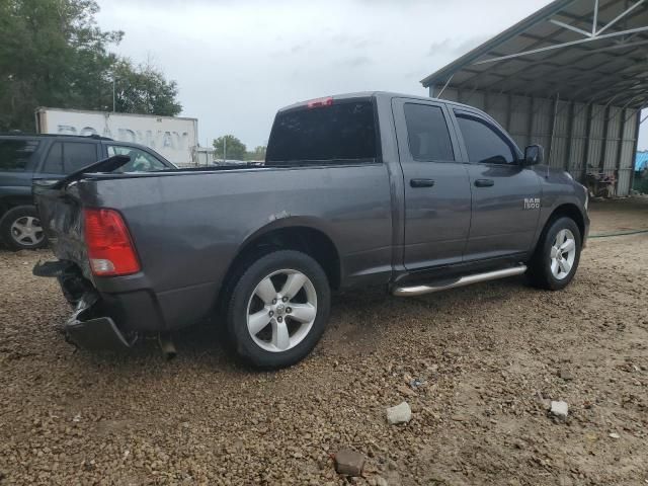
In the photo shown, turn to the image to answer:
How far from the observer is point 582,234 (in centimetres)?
528

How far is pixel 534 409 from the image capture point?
9.09ft

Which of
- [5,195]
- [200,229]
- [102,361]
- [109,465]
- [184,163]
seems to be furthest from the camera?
[184,163]

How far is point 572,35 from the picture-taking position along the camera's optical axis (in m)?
13.1

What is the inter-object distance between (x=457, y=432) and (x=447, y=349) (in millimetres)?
1065

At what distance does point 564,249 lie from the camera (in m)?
5.09

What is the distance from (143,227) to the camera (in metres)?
2.49

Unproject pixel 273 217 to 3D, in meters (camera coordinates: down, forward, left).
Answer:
(-0.16, 2.92, 0.30)

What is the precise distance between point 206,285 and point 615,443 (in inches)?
91.1

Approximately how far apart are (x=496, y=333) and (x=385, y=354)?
105 cm

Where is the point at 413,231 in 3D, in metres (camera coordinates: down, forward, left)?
(-0.09, 3.60, -0.67)

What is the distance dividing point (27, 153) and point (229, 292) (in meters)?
5.43

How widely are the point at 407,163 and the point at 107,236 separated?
7.03ft

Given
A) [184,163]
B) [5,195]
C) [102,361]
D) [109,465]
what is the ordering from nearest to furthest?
[109,465]
[102,361]
[5,195]
[184,163]

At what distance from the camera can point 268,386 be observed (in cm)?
295

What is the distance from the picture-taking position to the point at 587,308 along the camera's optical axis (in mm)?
4531

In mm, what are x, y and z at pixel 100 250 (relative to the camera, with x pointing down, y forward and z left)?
(39, 2453, 1140)

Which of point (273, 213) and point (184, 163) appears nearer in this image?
point (273, 213)

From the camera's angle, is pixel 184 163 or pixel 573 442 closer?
pixel 573 442

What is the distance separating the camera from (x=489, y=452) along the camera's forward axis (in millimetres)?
2373

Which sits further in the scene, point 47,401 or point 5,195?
point 5,195

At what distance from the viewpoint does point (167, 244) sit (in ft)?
8.42

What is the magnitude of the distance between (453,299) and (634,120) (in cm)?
2335
